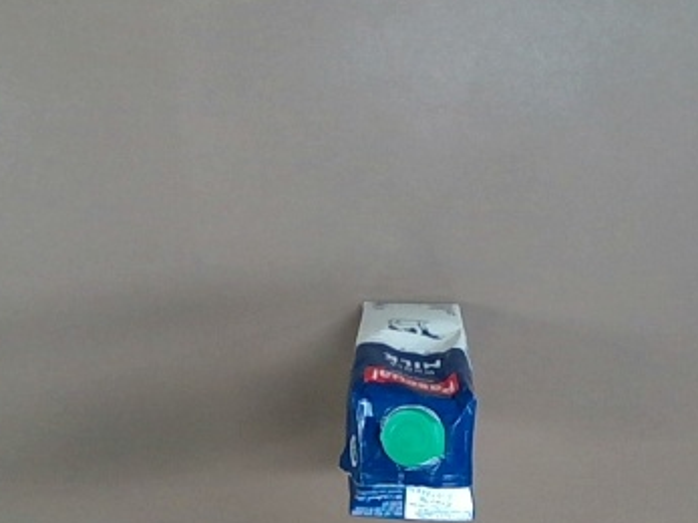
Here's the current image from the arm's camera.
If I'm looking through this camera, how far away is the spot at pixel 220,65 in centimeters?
about 58.4 cm

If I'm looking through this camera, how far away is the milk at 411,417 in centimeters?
about 42.9 cm

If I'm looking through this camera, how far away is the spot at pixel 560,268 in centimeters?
about 58.9 cm

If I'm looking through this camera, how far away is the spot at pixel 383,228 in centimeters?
about 59.4 cm

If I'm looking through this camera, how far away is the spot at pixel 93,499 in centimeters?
about 63.8 cm

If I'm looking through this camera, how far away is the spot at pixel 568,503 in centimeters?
about 61.4 cm

